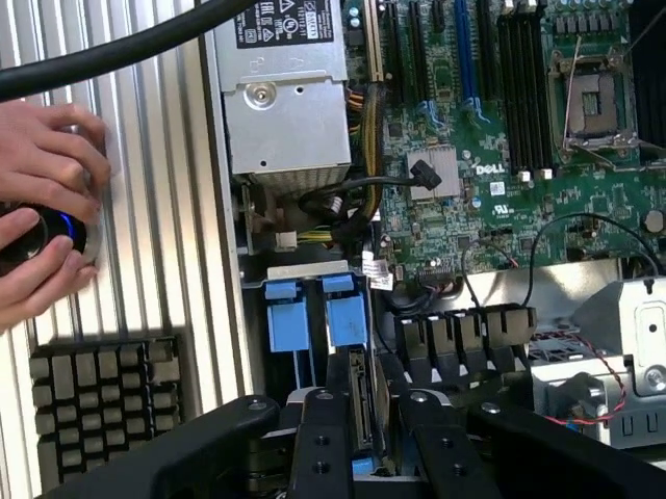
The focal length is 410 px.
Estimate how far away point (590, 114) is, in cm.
37.2
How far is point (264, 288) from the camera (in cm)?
22.8
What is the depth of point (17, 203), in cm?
32.4
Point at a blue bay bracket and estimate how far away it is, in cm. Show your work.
Pixel: (346, 301)
Edge pixels: (341, 275), (351, 344)
Size in the image = sqrt((351 - 341)^2 + (344 - 275)^2) = 70 px
Real size: about 3.9 cm
Distance from the camera = focal length * real size / size in the image = 410 * 3.9 / 70 = 22.8 cm
